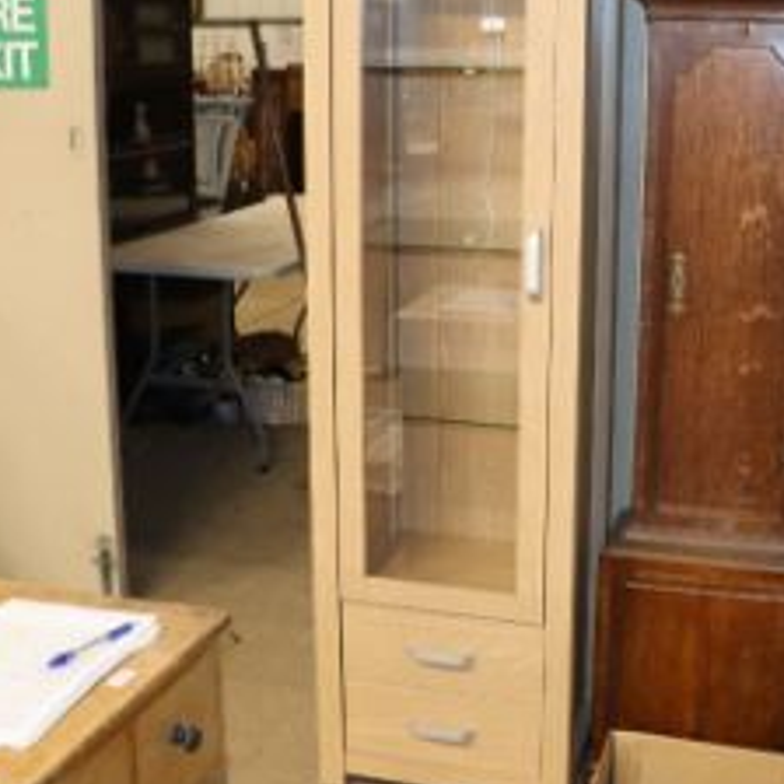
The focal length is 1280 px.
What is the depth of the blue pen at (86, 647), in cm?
164.0
